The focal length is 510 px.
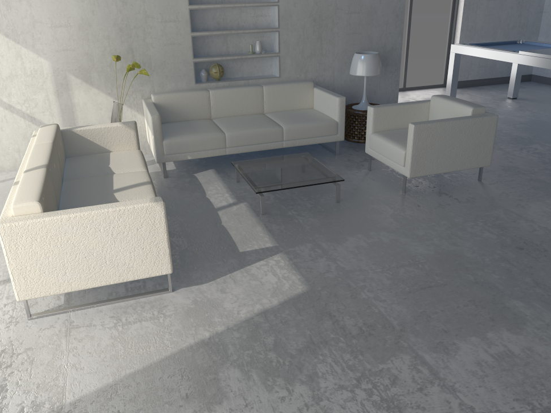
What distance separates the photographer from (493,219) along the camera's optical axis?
371cm

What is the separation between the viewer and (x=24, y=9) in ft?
14.8

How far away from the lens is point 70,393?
2195 mm

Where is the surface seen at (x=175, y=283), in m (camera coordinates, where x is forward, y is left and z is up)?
(2.99, 0.60, -0.46)

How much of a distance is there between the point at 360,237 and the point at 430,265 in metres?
0.54

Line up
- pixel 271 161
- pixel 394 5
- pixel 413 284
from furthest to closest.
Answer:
pixel 394 5 > pixel 271 161 > pixel 413 284

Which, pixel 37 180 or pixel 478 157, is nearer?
pixel 37 180

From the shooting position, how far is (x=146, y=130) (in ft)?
17.3

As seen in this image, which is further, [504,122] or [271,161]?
[504,122]

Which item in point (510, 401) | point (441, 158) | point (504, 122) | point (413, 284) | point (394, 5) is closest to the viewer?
point (510, 401)

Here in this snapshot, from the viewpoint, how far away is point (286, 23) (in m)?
5.31

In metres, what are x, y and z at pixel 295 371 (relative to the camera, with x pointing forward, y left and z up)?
(2.29, -0.09, -0.75)

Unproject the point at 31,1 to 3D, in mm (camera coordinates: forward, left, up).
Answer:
(4506, 2184, 1833)

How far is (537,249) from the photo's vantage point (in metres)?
3.29

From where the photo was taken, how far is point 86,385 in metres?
2.23

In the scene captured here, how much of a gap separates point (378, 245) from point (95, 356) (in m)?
1.89

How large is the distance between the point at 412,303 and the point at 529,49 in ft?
16.6

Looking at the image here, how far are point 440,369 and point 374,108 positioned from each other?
2.73 metres

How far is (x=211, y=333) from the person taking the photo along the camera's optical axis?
256 centimetres

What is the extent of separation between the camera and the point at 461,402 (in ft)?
6.91

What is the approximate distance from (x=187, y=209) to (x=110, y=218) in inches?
56.1

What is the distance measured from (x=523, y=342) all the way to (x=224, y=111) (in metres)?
3.64

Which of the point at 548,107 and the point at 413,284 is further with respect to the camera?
the point at 548,107
